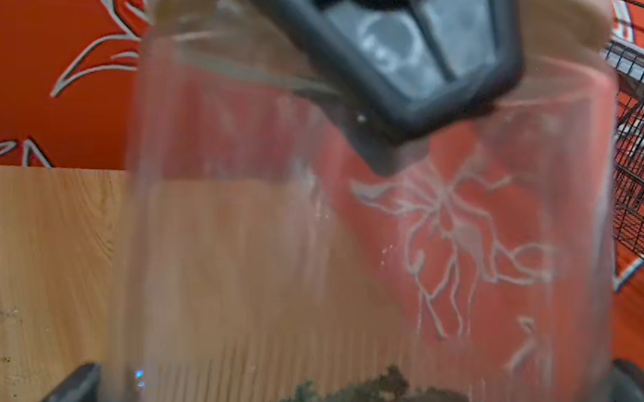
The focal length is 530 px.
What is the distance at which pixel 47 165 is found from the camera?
73.4 centimetres

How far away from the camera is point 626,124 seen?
52.8 centimetres

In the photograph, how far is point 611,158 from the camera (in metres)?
0.082

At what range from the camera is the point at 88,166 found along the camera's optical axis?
76.6 cm

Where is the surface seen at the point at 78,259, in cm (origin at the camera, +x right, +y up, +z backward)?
(-24.6, -4.9, -58.5)

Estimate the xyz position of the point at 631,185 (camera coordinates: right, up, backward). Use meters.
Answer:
(0.317, 0.016, -0.531)

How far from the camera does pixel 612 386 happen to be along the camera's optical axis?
0.092 m

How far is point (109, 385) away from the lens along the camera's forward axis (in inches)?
3.53

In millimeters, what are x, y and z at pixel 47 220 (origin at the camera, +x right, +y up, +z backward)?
(-294, -13, -613)

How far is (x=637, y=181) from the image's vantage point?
52.6 cm

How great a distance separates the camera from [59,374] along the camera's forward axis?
477 mm

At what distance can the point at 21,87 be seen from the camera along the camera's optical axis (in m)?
0.659
